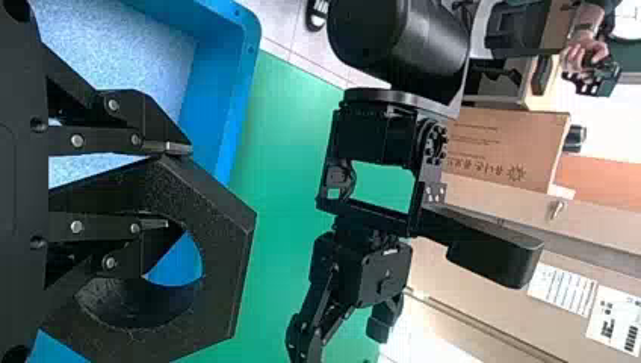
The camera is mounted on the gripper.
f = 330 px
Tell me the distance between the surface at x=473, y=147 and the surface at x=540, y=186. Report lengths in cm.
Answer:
53.7 cm
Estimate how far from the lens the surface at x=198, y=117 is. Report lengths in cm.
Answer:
36.0 cm
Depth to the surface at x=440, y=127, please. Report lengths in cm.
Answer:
25.4 cm
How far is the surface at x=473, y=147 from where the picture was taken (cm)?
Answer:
250.3 cm
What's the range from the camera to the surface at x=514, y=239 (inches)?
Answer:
7.7 in
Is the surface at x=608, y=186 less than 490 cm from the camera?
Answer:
yes
